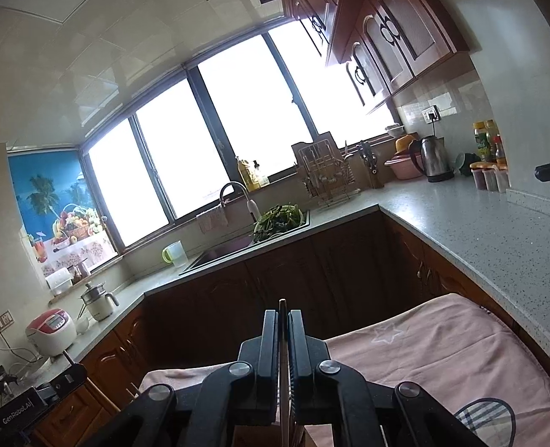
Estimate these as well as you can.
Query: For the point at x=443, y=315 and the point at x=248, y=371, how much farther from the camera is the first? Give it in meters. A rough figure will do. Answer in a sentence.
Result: From the camera, the point at x=443, y=315 is more distant than the point at x=248, y=371 by 0.3 m.
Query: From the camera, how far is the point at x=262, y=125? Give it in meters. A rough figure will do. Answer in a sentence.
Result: The range from the camera to the point at x=262, y=125 is 1.9 m.
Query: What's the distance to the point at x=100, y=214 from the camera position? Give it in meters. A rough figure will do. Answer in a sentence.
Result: The point at x=100, y=214 appears at a camera distance of 2.1 m.
